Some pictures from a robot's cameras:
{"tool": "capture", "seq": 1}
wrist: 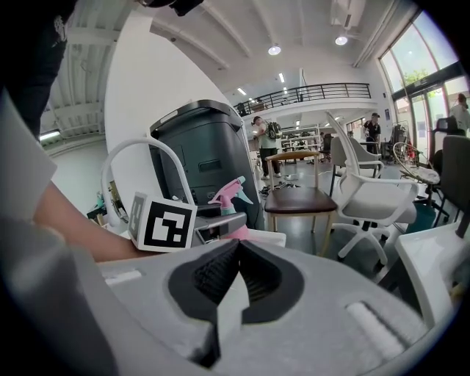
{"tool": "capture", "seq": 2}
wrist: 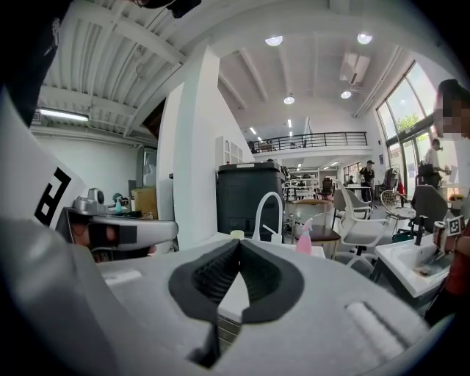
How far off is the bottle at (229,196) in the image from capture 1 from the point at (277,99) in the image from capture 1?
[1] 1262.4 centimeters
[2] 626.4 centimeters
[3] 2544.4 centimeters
2
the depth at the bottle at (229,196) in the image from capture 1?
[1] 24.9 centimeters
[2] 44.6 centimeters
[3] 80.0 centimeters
1
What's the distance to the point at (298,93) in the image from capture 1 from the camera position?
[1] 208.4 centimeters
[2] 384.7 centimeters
2
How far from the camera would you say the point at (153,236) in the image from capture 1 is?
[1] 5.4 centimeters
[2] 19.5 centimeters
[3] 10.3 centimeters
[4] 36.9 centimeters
3
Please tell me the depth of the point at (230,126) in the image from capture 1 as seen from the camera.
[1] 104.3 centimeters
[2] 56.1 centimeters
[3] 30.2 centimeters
2
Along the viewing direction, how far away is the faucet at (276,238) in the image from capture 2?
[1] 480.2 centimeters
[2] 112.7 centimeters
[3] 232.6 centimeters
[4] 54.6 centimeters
4
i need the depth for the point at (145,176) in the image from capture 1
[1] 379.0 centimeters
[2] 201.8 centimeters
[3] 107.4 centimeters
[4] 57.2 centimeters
4
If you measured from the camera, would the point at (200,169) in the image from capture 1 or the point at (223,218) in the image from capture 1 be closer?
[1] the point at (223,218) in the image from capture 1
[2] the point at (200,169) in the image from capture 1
1
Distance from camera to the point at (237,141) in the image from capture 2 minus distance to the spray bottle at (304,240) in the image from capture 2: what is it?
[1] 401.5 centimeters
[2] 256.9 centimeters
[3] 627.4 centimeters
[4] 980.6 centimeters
2
